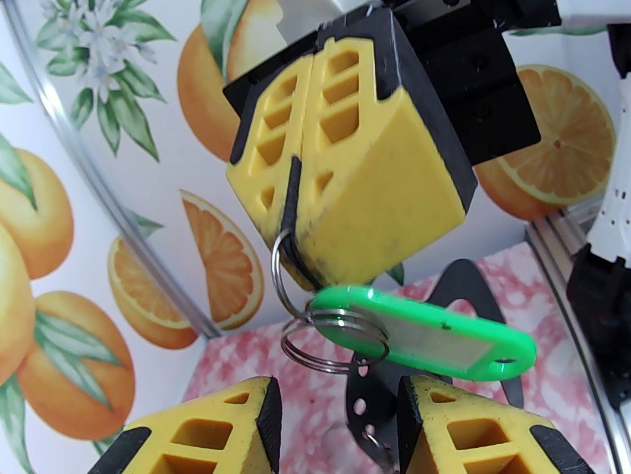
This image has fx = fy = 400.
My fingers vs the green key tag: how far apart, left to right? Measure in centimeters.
right by 2.3
